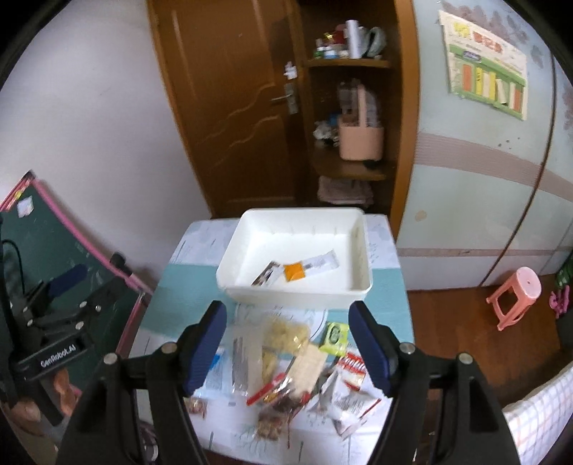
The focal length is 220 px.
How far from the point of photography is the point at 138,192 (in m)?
0.99

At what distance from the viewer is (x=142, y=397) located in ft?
1.07

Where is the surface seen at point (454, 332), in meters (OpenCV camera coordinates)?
(0.932, 0.483, 0.883)

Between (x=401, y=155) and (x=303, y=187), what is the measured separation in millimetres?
955

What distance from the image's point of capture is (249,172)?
1.46 metres

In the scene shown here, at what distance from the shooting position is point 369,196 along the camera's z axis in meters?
1.02

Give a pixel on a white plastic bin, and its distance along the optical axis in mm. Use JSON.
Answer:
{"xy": [233, 250], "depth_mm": 520}

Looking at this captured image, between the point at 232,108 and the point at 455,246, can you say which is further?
the point at 232,108

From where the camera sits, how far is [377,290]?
18.08 inches

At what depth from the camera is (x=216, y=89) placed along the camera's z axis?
103.5 cm

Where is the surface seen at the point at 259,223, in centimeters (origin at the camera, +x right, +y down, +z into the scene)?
(-7.8, -6.5, 60.9)

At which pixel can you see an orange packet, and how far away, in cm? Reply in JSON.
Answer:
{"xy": [294, 271], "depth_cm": 50.9}

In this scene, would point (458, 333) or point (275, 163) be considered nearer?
point (458, 333)

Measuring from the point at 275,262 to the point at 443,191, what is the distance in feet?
2.19

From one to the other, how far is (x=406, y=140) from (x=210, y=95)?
1.17 m

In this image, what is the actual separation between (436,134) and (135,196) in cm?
139.1

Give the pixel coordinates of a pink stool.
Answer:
[516, 300]

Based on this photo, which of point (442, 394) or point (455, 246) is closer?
point (442, 394)

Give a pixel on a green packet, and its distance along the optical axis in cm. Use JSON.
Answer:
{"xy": [335, 334], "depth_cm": 38.4}

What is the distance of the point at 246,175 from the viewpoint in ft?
4.87

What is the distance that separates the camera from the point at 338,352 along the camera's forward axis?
35.8cm
